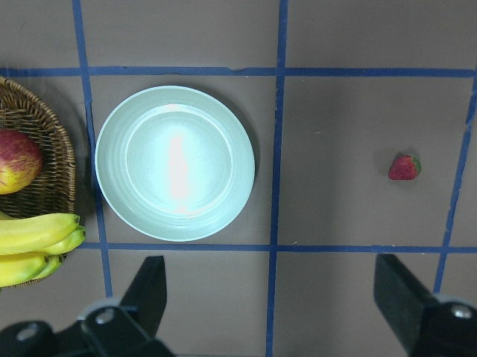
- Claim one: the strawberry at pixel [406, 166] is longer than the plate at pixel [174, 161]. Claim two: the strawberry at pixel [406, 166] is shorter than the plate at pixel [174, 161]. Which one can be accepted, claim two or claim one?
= claim two
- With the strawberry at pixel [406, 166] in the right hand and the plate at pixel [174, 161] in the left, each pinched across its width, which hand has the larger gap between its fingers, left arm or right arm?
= left arm
